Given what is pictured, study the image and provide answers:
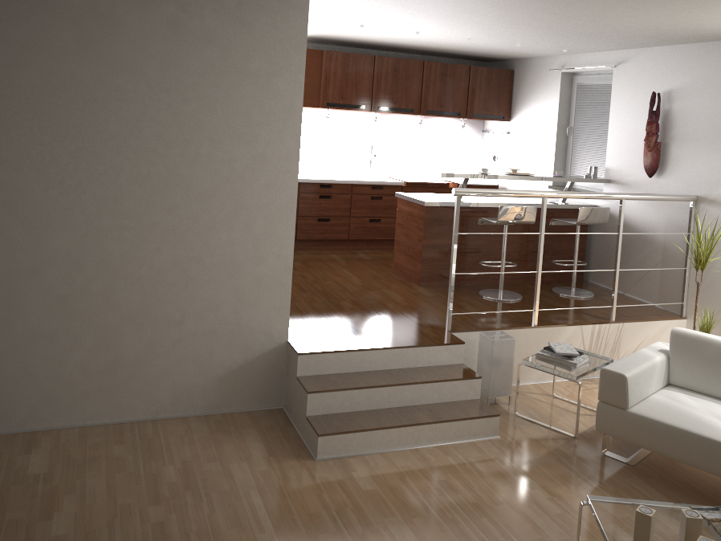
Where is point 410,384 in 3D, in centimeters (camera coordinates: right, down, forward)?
(32, 72, 467)

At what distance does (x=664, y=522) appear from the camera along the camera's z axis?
3.35 metres

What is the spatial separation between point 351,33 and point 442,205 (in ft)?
6.51

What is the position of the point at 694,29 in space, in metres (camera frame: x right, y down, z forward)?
(2.51, -1.79, 5.01)

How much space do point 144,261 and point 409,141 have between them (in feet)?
16.4

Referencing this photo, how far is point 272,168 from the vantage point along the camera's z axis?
4.53m

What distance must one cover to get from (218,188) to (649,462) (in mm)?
3131

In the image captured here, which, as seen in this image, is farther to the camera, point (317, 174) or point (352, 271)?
point (317, 174)

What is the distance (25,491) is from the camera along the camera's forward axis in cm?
377

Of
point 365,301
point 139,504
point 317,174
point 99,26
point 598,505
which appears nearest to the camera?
point 598,505

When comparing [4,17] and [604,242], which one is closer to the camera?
[4,17]

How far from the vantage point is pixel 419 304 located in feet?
19.5

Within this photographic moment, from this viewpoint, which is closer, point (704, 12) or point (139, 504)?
point (139, 504)

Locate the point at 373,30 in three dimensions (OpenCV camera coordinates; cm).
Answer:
(12, -227, 645)

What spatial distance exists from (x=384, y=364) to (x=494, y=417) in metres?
0.79

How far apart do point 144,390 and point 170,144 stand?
1532mm

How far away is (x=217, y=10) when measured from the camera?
4.18 metres

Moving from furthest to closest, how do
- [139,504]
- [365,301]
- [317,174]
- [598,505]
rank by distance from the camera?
[317,174] → [365,301] → [139,504] → [598,505]

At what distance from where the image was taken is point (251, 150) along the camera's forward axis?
14.6ft

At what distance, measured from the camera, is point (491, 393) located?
16.8 feet

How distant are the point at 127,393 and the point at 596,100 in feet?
17.5

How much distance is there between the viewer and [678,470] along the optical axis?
173 inches

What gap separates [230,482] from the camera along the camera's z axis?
3972mm
